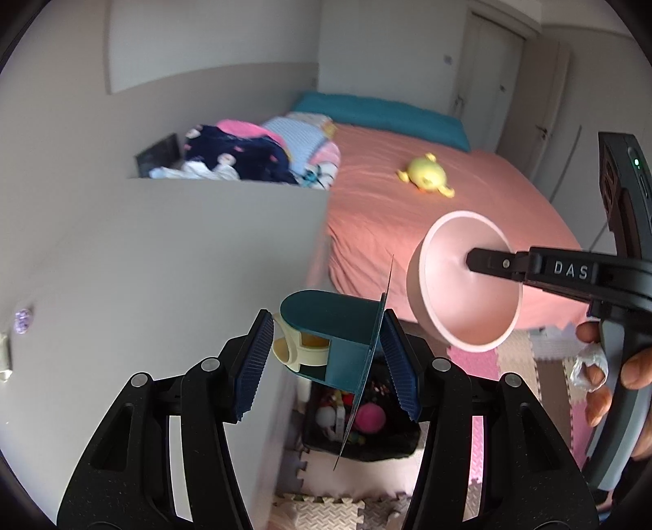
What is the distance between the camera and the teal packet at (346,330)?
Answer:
approx. 0.096m
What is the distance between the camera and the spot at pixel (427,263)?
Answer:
approx. 0.170m
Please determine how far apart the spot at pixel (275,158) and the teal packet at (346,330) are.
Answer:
approx. 0.581m
